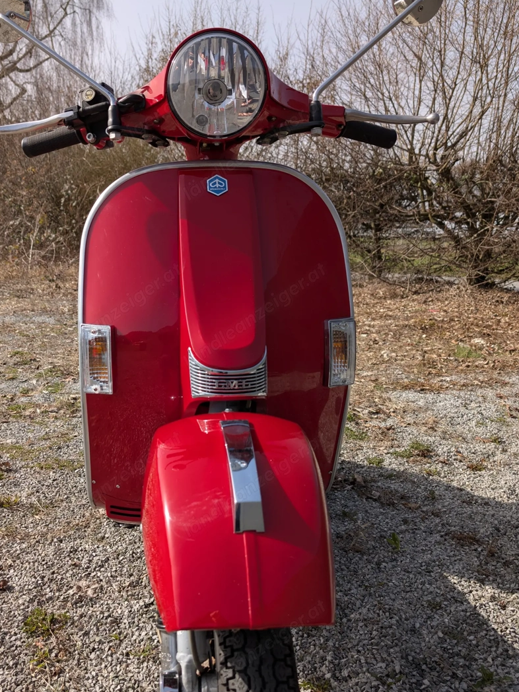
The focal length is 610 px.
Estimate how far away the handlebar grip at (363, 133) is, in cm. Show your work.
Opposite edges: (343, 127), (396, 140)
Real size ≈ 9.6 cm
Size in the image = √((396 - 343)² + (140 - 127)²) = 55 px
Depth = focal length × real size / size in the image = 610 × 9.6 / 55 = 106.5 cm
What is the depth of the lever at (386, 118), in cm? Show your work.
Opposite edges: (344, 114), (439, 119)
Real size ≈ 16.1 cm
Size in the image = √((439 - 344)² + (119 - 114)²) = 95 px
Depth = focal length × real size / size in the image = 610 × 16.1 / 95 = 103.4 cm
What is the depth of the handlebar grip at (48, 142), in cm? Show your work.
Opposite edges: (22, 149), (80, 132)
Real size ≈ 10.3 cm
Size in the image = √((80 - 22)² + (149 - 132)²) = 60 px
Depth = focal length × real size / size in the image = 610 × 10.3 / 60 = 104.7 cm
